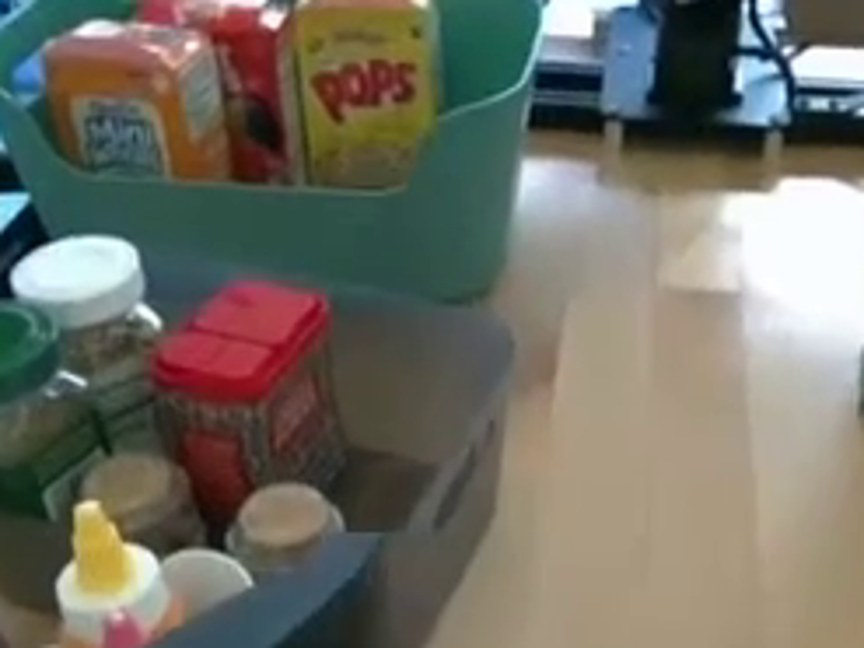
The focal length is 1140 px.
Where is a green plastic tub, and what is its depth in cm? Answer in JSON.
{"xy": [411, 239], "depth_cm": 56.1}
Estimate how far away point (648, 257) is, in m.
0.650
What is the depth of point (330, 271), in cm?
57.2
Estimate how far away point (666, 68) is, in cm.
75.8
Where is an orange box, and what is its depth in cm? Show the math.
Pixel: (138, 117)
Opposite edges: (50, 101), (222, 101)
Apparent size = 222 - 50 = 172 px
Real size ≈ 8.2 cm
Distance from the camera = focal length · real size / apparent size = 1140 · 8.2 / 172 = 54.3 cm
